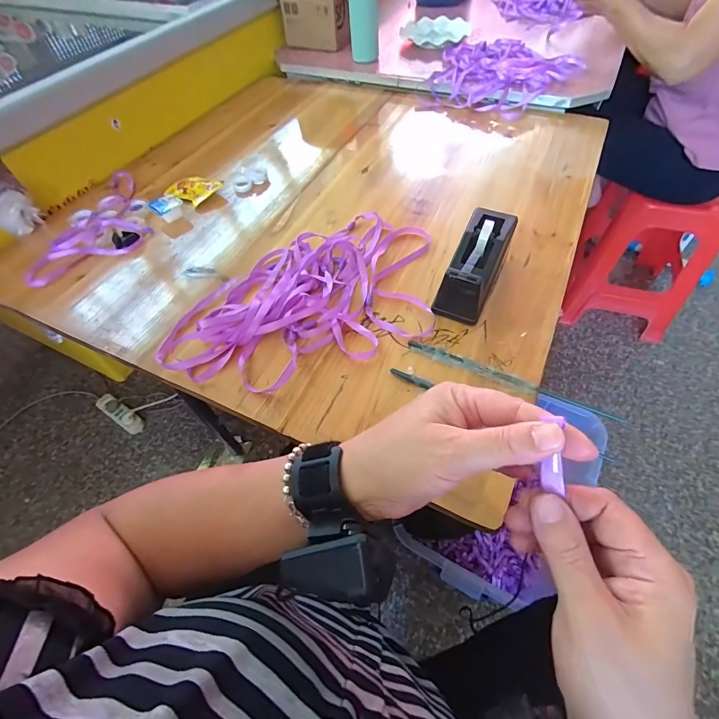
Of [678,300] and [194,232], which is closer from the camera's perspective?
[194,232]

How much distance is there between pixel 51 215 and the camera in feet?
2.257

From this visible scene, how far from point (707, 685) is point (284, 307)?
3.924 ft

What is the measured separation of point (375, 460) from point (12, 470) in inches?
62.38

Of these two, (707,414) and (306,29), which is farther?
(707,414)

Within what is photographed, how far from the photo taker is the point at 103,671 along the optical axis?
18.6 centimetres

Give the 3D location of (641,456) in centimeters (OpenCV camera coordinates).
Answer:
(81.5, 27.9, 110.2)

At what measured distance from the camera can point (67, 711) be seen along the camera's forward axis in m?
0.164

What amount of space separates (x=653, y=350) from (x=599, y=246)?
0.421 metres

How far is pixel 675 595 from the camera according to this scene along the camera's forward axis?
0.576 ft

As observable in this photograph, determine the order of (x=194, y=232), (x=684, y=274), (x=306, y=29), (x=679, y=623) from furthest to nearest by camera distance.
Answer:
1. (x=684, y=274)
2. (x=306, y=29)
3. (x=194, y=232)
4. (x=679, y=623)

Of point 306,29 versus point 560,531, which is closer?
point 560,531

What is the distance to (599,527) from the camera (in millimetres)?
201

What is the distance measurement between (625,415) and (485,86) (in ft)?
3.304

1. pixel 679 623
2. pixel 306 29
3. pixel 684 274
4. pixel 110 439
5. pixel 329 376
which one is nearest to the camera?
pixel 679 623

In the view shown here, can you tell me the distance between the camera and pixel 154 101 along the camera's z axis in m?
0.841

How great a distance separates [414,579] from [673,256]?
58.63 inches

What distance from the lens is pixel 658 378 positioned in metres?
1.253

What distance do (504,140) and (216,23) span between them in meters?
0.726

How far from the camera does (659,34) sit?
31.45 inches

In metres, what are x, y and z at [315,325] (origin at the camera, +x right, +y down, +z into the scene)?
(-0.057, -0.044, 0.486)

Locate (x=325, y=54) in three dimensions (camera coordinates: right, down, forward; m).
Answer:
(-0.092, -0.817, 1.019)

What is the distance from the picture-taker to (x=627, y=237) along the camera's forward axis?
1.170 m
